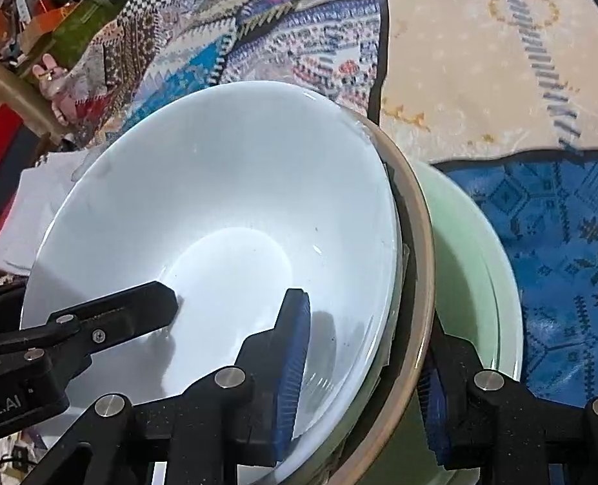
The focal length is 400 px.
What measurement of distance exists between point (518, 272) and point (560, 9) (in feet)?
0.680

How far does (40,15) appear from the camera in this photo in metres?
1.138

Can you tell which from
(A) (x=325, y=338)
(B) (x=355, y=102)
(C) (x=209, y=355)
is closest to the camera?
(A) (x=325, y=338)

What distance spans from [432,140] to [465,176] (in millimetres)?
29

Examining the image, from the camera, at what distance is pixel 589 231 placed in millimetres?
140

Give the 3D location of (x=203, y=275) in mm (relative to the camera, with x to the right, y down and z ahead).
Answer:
(-39, 14, 161)

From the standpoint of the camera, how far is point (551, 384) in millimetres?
118

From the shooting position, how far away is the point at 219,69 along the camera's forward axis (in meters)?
0.365

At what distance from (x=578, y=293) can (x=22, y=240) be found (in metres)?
0.929

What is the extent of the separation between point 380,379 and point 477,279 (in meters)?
0.069

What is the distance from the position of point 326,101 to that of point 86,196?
0.110 meters

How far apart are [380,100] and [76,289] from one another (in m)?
0.190

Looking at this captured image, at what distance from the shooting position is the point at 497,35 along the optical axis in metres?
0.213

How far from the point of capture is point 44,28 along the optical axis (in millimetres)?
1156

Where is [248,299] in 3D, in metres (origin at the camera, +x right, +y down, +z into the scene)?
(-0.019, 0.021, 0.148)

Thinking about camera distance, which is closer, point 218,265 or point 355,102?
point 218,265

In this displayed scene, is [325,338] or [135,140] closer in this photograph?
[325,338]

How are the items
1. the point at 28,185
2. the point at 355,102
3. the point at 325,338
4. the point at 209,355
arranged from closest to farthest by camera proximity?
1. the point at 325,338
2. the point at 209,355
3. the point at 355,102
4. the point at 28,185

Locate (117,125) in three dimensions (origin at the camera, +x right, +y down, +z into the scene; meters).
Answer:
(-0.399, -0.242, 0.775)

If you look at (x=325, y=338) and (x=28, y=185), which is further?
(x=28, y=185)

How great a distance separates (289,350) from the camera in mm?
92

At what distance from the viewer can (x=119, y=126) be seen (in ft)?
2.531

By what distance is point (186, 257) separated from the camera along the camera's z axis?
0.552 ft
